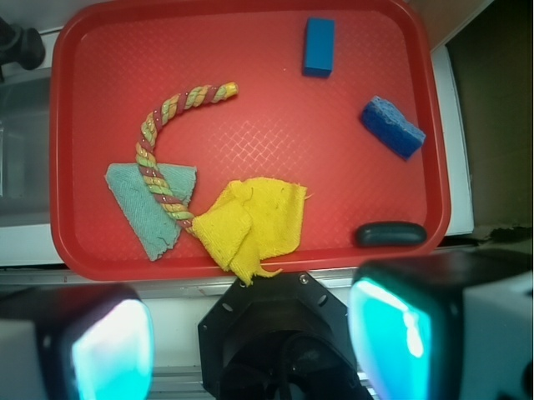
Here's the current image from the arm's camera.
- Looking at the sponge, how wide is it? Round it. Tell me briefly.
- 3 cm or so.
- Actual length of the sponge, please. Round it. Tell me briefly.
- Estimated 6 cm.
